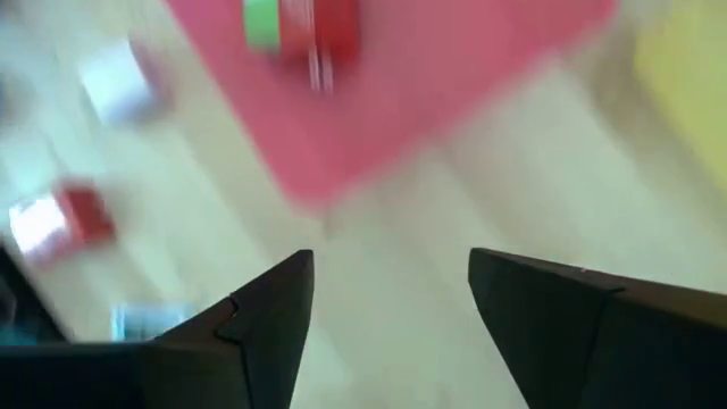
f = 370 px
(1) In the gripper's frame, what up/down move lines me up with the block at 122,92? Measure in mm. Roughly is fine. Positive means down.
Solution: -40
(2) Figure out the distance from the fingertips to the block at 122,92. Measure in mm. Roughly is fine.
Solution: 247
